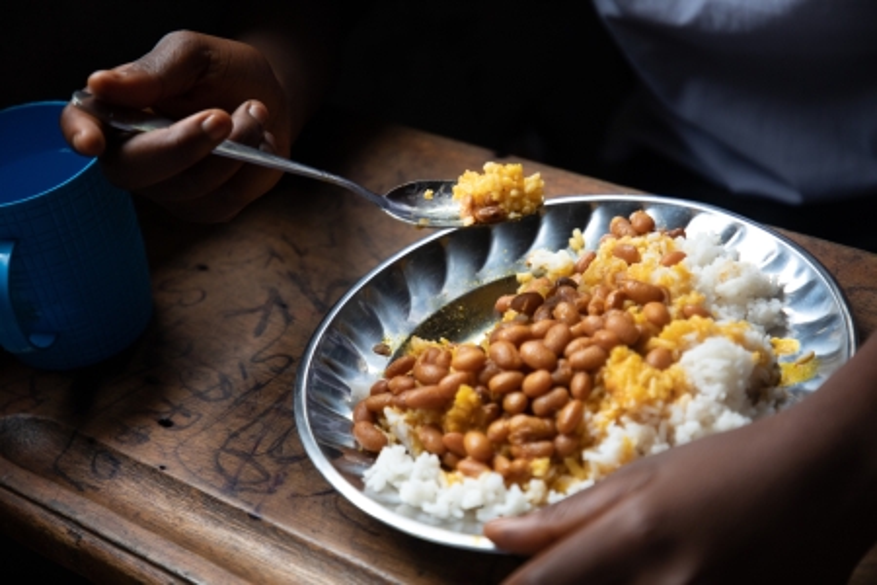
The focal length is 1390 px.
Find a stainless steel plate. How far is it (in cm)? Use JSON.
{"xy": [466, 312], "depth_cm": 58.1}
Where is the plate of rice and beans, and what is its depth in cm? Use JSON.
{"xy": [556, 355], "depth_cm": 51.2}
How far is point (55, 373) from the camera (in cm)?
59.0
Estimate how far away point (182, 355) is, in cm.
59.0
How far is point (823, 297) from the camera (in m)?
0.53
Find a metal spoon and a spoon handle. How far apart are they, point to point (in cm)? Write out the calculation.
Metal spoon: at (390, 201), depth ≈ 58.2 cm
Spoon handle: at (223, 149), depth ≈ 54.5 cm
Gap across the image ≈ 6.7 cm
Depth gap = 58.2 - 54.5 = 3.7 cm
Straight-line distance = √(gap across the image² + depth gap²) = √(6.7² + 3.7²) = 7.7 cm
